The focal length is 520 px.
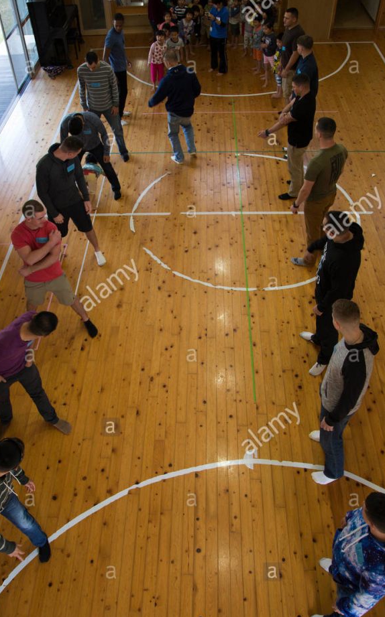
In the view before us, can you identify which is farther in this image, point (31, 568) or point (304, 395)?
point (304, 395)

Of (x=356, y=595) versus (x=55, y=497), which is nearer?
(x=356, y=595)

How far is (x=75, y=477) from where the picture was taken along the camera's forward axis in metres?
4.61

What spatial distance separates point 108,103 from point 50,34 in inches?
192

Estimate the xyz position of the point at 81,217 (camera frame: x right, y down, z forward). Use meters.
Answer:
(-1.25, -1.03, 5.86)

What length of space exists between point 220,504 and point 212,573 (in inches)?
21.6

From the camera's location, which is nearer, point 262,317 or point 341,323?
point 341,323

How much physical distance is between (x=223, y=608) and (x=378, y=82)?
32.9 ft

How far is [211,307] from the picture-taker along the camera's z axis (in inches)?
237

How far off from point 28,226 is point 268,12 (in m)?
8.67

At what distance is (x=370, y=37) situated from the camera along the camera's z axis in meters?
12.3

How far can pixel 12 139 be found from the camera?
9.11 metres

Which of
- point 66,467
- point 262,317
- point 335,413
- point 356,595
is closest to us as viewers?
point 356,595

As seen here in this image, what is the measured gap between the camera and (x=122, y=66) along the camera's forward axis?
27.2 feet

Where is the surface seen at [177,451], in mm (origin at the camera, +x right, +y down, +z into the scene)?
(-139, 1308, 4777)

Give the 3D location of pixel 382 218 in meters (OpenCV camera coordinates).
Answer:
(2.59, -1.23, 7.19)

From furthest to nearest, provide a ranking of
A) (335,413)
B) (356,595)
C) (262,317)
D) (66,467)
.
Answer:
1. (262,317)
2. (66,467)
3. (335,413)
4. (356,595)

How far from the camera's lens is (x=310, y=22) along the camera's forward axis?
1214cm

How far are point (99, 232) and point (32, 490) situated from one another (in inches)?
156

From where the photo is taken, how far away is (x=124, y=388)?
5.28 meters

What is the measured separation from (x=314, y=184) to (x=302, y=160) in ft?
5.84

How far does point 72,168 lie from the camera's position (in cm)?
548

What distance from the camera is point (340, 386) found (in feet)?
12.5
